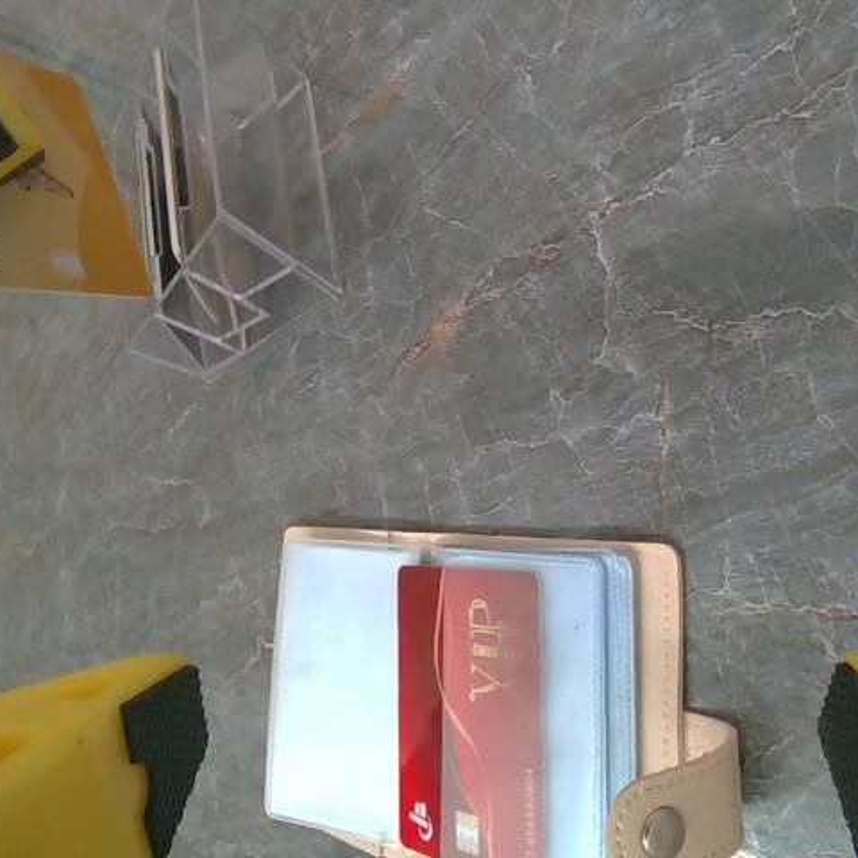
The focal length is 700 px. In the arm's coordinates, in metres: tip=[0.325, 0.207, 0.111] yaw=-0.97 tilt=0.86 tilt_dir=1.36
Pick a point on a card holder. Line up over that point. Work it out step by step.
Card holder: pixel (706, 785)
Going straight down, the gripper lands at: (755, 611)
Offset right in the picture ≈ -0.004 m
Offset up in the picture ≈ -0.034 m
Picture right, in the arm's axes = (cos(yaw), sin(yaw)) = (cos(-0.97), sin(-0.97)) = (0.565, -0.825)
Picture up, in the arm's axes = (-sin(yaw), cos(yaw)) = (0.825, 0.565)
Move = offset right × picture right + offset up × picture up = -0.004 × (0.565, -0.825) + (-0.034) × (0.825, 0.565) = (-0.030, -0.016) m
Goal = tip + move = (0.325, 0.207) + (-0.030, -0.016) = (0.295, 0.191) m
Distance to move = √((-0.030)² + (-0.016)²) = 0.034 m
Lined up before the move (within 0.02 m)? 0.034 ≥ 0.02, so no
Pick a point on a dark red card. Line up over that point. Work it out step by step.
Dark red card: pixel (472, 785)
Going straight down, the gripper lands at: (755, 611)
Offset right in the picture ≈ -0.080 m
Offset up in the picture ≈ -0.054 m
Picture right, in the arm's axes = (cos(yaw), sin(yaw)) = (cos(-0.97), sin(-0.97)) = (0.565, -0.825)
Picture up, in the arm's axes = (-sin(yaw), cos(yaw)) = (0.825, 0.565)
Move = offset right × picture right + offset up × picture up = -0.080 × (0.565, -0.825) + (-0.054) × (0.825, 0.565) = (-0.090, 0.035) m
Goal = tip + move = (0.325, 0.207) + (-0.090, 0.035) = (0.235, 0.242) m
Distance to move = √((-0.090)² + 0.035²) = 0.097 m
Lined up before the move (within 0.02 m)? 0.097 ≥ 0.02, so no
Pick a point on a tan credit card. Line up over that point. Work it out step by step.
Tan credit card: pixel (50, 231)
Going straight down, the gripper lands at: (755, 611)
Offset right in the picture ≈ -0.179 m
Offset up in the picture ≈ 0.110 m
Picture right, in the arm's axes = (cos(yaw), sin(yaw)) = (cos(-0.97), sin(-0.97)) = (0.565, -0.825)
Picture up, in the arm's axes = (-sin(yaw), cos(yaw)) = (0.825, 0.565)
Move = offset right × picture right + offset up × picture up = -0.179 × (0.565, -0.825) + 0.110 × (0.825, 0.565) = (-0.010, 0.210) m
Goal = tip + move = (0.325, 0.207) + (-0.010, 0.210) = (0.315, 0.417) m
Distance to move = √((-0.010)² + 0.210²) = 0.210 m
Lined up before the move (within 0.02 m)? 0.210 ≥ 0.02, so no
